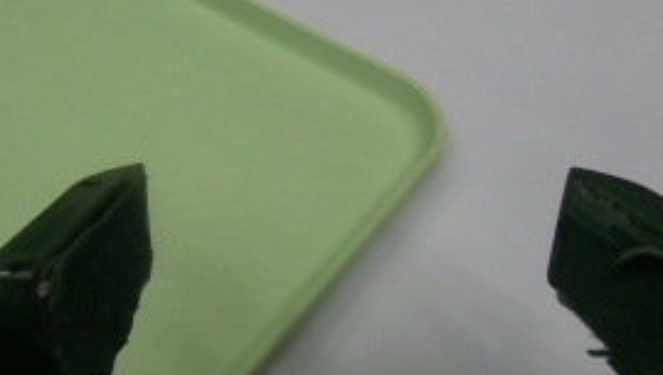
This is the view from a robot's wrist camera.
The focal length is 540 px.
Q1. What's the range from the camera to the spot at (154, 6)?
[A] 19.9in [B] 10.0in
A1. [B] 10.0in

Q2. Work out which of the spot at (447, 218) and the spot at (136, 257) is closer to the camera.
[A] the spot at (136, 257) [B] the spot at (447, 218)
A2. [A] the spot at (136, 257)

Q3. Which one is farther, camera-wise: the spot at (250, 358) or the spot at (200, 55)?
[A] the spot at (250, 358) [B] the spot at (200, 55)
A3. [B] the spot at (200, 55)

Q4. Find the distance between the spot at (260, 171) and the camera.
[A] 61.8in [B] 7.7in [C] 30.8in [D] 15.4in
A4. [B] 7.7in

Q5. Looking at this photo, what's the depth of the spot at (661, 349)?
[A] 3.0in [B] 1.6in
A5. [A] 3.0in

